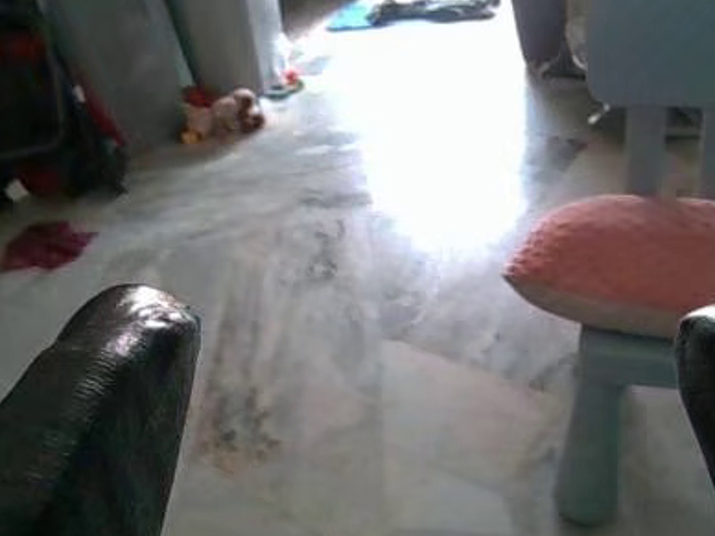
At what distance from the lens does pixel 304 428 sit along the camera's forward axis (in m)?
1.184

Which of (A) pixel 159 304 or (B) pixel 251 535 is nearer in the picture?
(A) pixel 159 304

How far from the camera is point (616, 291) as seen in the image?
805 mm

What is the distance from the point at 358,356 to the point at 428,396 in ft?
0.545

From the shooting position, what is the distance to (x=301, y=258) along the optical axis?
161.1 centimetres

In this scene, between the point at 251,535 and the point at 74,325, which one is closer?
the point at 74,325

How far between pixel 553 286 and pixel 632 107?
0.945 feet

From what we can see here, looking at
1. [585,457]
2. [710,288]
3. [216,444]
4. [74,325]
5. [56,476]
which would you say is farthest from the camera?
[216,444]

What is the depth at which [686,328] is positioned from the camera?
0.105 m

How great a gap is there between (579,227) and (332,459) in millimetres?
502

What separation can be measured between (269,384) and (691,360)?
1.214 meters

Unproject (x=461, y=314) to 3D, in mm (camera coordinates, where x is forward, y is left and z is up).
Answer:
(1379, -192, -85)

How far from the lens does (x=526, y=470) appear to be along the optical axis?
1047mm

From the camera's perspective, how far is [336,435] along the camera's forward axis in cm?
115.8

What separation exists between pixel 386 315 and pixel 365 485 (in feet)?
1.331

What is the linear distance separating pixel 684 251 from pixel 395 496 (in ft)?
1.654

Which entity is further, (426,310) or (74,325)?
(426,310)

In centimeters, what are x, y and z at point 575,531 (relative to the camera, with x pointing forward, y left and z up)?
(95.2, -28.1, -33.9)

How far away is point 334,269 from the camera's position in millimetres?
1559

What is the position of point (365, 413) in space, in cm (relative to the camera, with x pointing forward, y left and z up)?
(119.0, -1.4, -23.0)

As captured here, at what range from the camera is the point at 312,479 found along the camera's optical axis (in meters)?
1.090

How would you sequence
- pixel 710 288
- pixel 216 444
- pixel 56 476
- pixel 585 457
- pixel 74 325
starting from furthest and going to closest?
pixel 216 444
pixel 585 457
pixel 710 288
pixel 74 325
pixel 56 476

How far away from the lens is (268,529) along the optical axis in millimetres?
1027
